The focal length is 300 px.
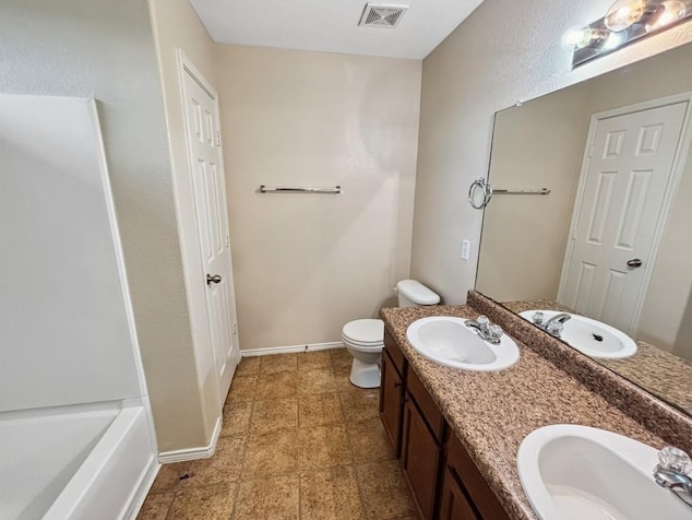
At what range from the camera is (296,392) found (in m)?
2.21

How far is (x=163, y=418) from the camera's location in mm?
1599

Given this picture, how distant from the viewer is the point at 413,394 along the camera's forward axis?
132 centimetres

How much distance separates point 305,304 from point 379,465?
1.35 meters

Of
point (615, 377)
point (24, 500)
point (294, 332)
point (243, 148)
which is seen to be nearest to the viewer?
point (615, 377)

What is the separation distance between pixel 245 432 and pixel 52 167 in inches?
66.0

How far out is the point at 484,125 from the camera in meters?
1.64

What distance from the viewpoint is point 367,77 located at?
227 centimetres

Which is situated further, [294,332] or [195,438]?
[294,332]

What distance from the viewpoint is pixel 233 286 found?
2.43 meters

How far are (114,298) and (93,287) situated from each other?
93mm

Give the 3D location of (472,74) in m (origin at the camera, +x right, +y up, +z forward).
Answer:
(0.72, 1.06, 1.72)

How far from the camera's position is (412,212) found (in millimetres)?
2586

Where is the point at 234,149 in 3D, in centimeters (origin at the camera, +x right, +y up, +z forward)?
(-83, 82, 223)

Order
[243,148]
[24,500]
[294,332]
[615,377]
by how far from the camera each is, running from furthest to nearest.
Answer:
[294,332] > [243,148] > [24,500] > [615,377]

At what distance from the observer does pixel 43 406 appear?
1426mm

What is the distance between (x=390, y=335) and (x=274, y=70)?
2.01m

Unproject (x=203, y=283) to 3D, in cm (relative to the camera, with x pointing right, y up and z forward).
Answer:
(-80, -13, 169)

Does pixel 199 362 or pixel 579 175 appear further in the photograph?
pixel 199 362

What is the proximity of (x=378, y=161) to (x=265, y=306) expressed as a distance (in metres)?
1.54

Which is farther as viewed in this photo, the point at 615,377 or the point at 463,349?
the point at 463,349

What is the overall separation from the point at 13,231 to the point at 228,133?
135 centimetres

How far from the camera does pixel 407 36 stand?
1.95 m
